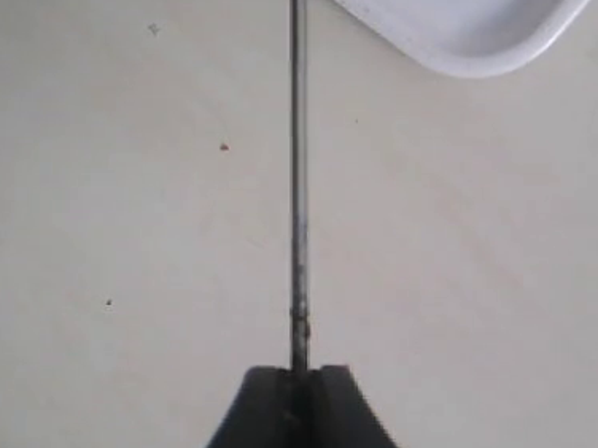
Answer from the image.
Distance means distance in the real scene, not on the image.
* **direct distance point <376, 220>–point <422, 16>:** 2.7 inches
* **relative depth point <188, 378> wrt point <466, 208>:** 1.5 inches
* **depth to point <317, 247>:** 10.8 inches
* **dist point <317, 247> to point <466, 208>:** 2.1 inches
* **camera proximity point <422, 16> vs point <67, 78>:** Point <422, 16>
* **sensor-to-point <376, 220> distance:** 10.5 inches
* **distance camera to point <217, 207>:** 11.3 inches
